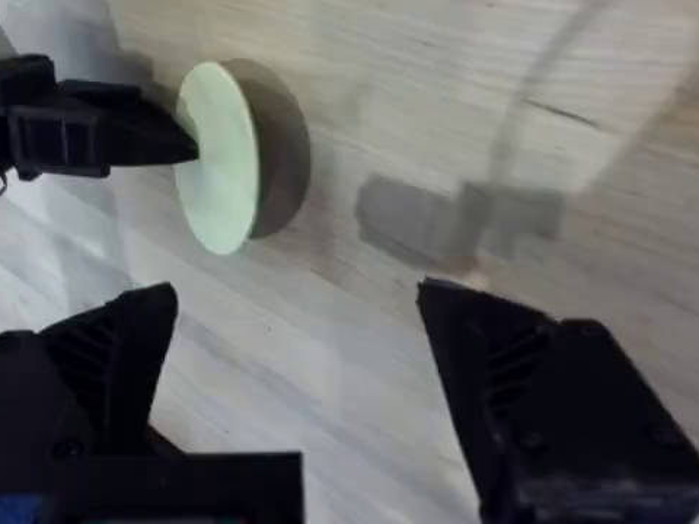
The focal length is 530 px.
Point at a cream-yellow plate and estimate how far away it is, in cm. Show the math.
Pixel: (217, 179)
Edges: (216, 64), (216, 253)
Apparent span = 253 - 64 = 189 px
True span ≈ 11.5 cm
Depth = focal length · true span / apparent span = 530 · 11.5 / 189 = 32.2 cm
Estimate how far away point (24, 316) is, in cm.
59.6
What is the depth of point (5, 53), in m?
0.329
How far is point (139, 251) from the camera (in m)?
0.437
